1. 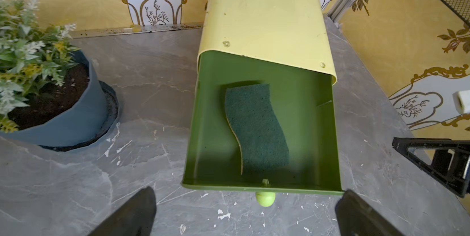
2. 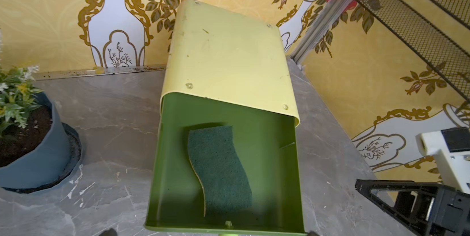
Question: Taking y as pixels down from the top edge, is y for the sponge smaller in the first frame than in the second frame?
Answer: Yes

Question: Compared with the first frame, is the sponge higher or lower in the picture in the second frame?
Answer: Lower

